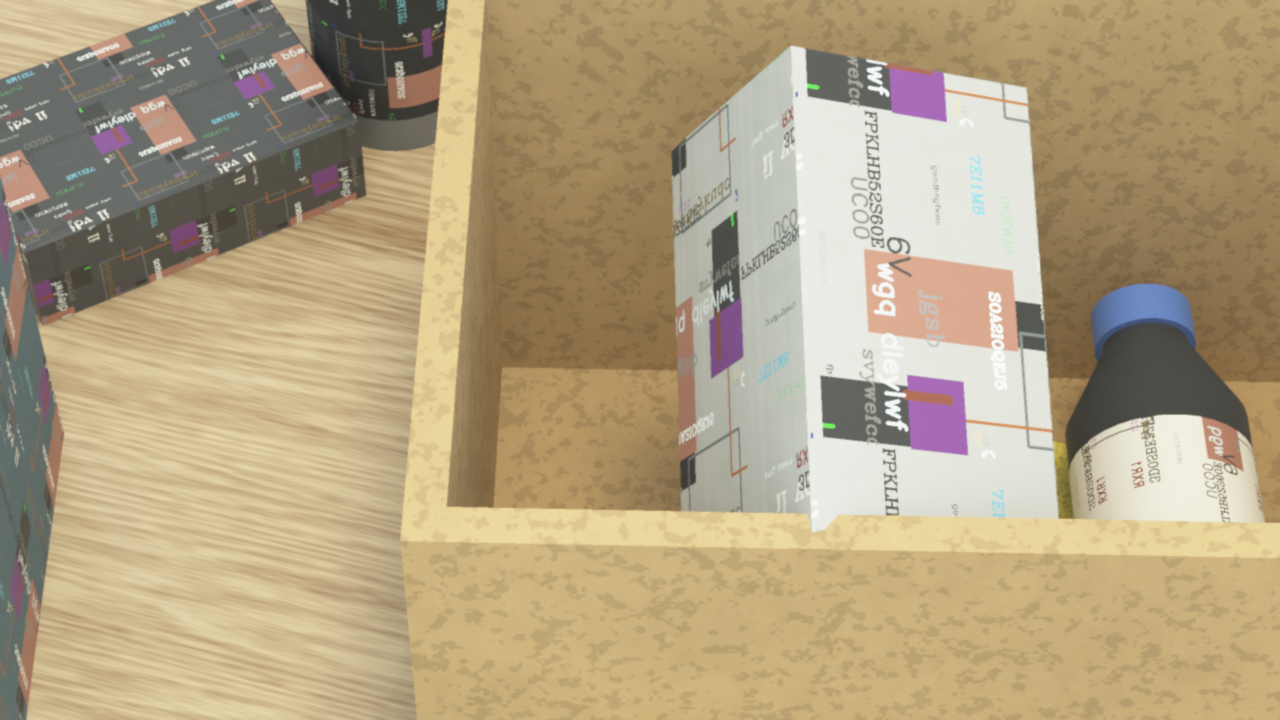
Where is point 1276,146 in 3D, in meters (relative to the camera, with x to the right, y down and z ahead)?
(0.185, -0.062, 0.763)

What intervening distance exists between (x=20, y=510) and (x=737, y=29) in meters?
0.248

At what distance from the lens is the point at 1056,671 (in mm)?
632

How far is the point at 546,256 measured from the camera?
804 millimetres

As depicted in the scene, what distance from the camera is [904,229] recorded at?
633 mm

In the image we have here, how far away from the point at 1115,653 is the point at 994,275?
9.6 centimetres

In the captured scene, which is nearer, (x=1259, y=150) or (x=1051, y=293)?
(x=1259, y=150)

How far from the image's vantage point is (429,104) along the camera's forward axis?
0.898m

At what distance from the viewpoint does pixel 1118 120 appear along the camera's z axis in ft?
2.480

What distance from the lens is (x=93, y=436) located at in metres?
0.828

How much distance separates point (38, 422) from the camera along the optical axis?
2.580ft

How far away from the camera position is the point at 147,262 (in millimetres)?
861

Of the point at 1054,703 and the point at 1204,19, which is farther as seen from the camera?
the point at 1204,19

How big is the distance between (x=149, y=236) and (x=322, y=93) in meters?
0.076

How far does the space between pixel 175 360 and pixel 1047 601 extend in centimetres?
34.7

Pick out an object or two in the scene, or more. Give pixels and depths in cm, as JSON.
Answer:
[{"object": "box", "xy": [861, 298], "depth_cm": 62.2}]

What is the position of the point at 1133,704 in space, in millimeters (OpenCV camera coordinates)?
(121, 84, 643)

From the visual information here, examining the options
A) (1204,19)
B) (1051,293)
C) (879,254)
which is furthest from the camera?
(1051,293)
